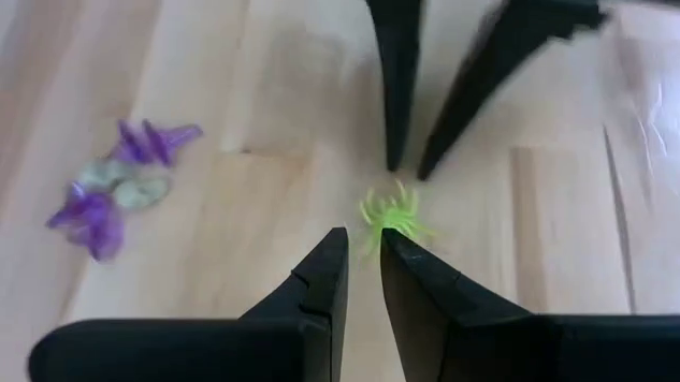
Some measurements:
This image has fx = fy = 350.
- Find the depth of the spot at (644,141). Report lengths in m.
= 0.157
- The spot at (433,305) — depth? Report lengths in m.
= 0.067
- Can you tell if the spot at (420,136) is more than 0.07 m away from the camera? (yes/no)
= Yes
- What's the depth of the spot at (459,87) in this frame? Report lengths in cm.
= 12.3
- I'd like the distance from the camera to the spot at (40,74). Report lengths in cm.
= 17.0
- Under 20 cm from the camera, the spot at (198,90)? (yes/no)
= Yes
